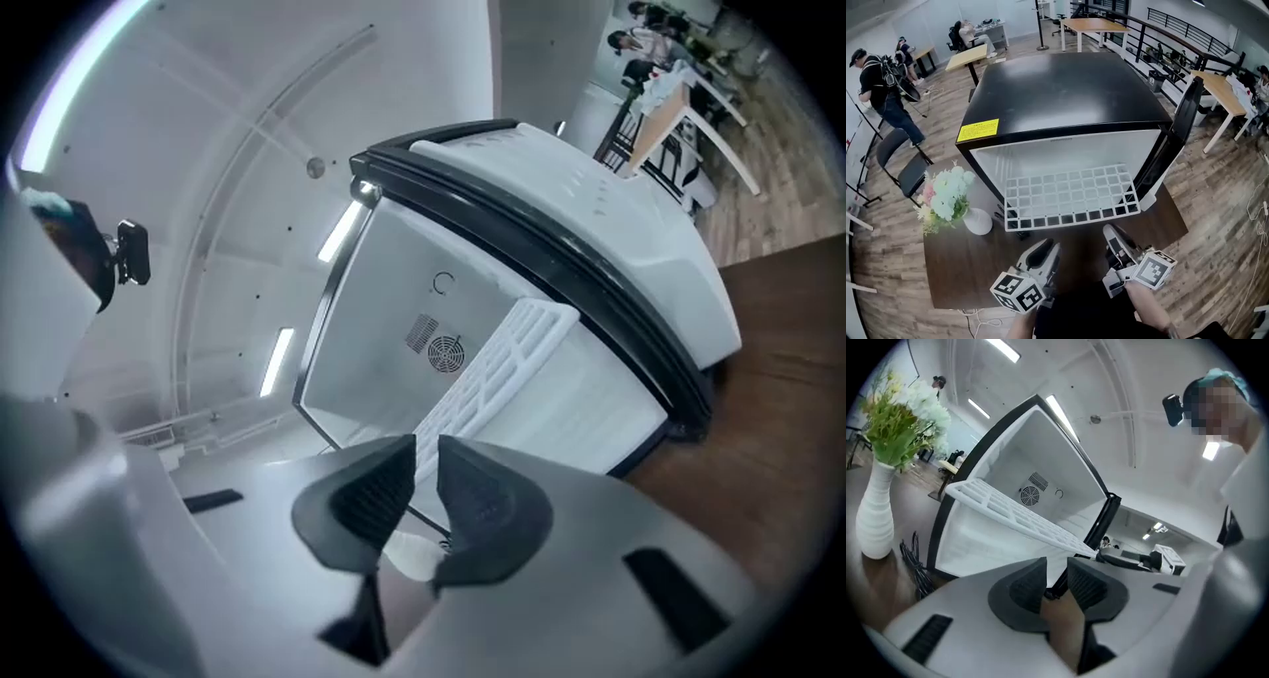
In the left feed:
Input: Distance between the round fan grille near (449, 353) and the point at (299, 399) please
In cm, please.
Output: 32.1 centimetres
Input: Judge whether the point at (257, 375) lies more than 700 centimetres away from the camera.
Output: no
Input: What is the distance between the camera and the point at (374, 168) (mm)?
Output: 153 millimetres
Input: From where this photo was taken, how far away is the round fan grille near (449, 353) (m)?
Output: 0.432 metres
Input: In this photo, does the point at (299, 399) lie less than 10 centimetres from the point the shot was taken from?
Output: no
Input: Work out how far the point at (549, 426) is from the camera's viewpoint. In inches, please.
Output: 13.1 inches
